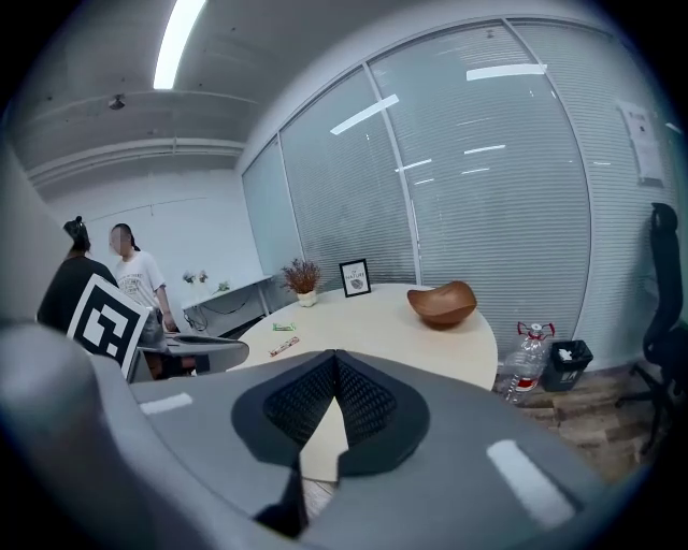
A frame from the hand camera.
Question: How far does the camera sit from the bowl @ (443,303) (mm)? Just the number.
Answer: 550

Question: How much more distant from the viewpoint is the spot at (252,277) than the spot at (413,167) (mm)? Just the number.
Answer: 1372

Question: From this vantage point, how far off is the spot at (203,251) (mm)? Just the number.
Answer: 1708

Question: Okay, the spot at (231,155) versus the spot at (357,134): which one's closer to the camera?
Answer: spot at (357,134)

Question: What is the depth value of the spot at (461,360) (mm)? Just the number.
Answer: 314

